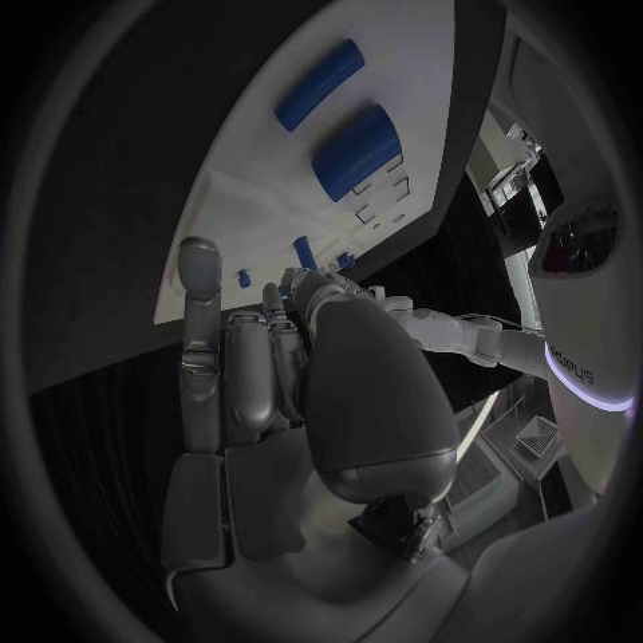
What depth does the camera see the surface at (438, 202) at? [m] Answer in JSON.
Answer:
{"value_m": 0.316}
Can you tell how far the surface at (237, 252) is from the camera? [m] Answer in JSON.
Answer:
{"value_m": 0.154}
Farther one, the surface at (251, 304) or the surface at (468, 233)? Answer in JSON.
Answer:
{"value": "surface at (468, 233)"}
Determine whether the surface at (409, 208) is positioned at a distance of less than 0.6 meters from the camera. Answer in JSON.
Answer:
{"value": true}
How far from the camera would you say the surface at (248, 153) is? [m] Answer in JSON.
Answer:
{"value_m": 0.086}
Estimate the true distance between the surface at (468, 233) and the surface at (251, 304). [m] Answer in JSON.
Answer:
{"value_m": 1.568}
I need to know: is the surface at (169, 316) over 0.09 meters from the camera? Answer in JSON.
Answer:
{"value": true}
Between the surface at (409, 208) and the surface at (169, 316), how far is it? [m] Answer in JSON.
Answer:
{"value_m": 0.398}
